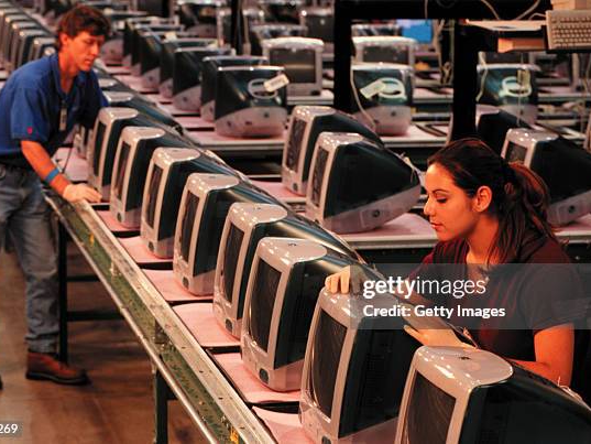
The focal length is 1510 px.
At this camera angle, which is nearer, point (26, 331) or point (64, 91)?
point (64, 91)

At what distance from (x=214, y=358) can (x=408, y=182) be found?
5.71 feet

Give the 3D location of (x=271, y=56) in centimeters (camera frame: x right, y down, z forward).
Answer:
(-14, -96, 883)

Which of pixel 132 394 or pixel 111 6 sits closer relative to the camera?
pixel 132 394

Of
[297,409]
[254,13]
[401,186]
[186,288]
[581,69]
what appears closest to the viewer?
[297,409]

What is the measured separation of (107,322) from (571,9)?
2741mm

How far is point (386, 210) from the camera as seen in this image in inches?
214

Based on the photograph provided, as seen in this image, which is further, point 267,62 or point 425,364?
point 267,62

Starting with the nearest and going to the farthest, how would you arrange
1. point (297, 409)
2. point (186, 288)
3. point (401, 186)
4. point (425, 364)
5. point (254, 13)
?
point (425, 364) < point (297, 409) < point (186, 288) < point (401, 186) < point (254, 13)

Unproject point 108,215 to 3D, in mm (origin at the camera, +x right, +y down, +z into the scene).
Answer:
(-699, -25, 5653)

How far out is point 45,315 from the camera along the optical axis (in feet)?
19.7

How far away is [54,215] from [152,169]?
1.26 metres

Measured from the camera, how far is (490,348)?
10.5 feet

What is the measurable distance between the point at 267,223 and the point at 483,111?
8.86 ft

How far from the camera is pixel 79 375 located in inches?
239

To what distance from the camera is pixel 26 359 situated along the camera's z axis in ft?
20.5

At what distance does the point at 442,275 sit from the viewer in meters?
3.52

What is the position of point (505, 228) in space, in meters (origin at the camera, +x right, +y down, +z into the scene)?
(0.45, 0.01, 3.25)

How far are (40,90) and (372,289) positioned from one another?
2753 mm

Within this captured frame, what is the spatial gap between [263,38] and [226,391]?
7.29 meters

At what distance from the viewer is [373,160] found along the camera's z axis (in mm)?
5345

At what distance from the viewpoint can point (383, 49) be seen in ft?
31.4

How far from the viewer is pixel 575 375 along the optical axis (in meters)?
3.14
